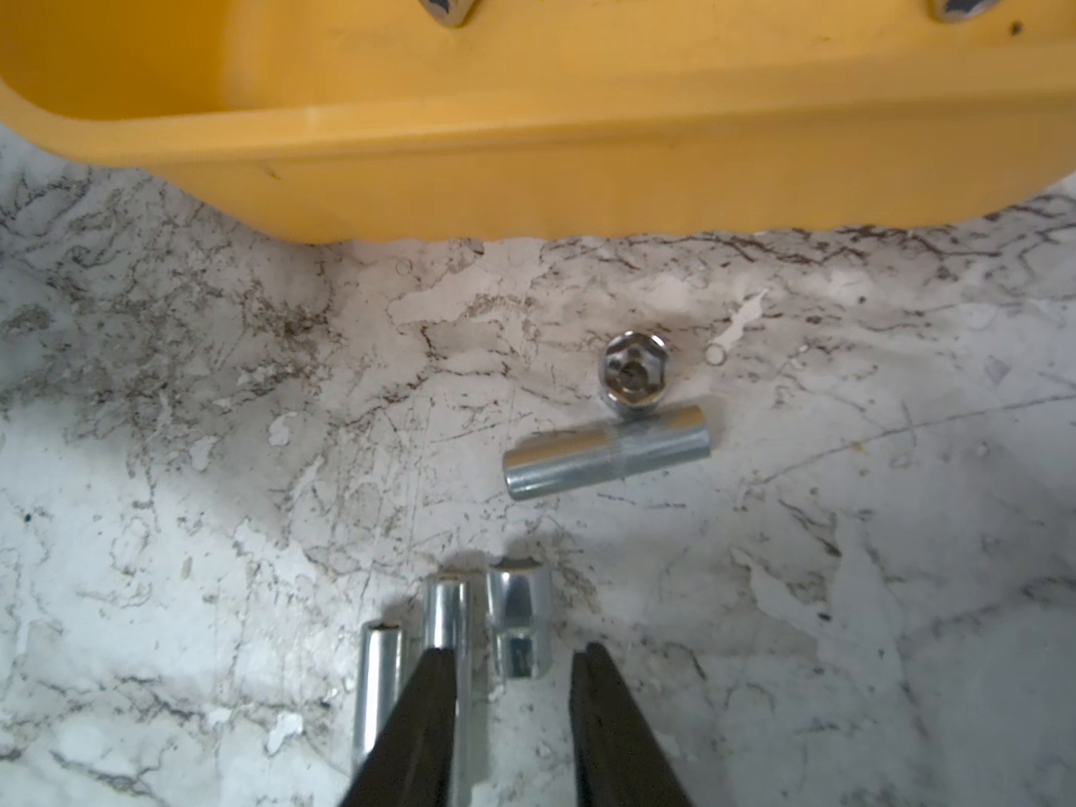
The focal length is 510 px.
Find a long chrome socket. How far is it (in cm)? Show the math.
Position in the image: (564, 462)
Opposite edges: (504, 476), (708, 429)
Apparent size = √((708 − 504)² + (476 − 429)²) = 209 px
Physical size ≈ 4.7 cm
Depth = focal length × physical size ÷ apparent size = 510 × 4.7 ÷ 209 = 11.5 cm
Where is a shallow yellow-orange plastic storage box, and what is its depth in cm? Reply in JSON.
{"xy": [866, 106], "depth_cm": 6.5}
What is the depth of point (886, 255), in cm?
12.1
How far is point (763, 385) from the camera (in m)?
0.12
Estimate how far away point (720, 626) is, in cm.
11.6
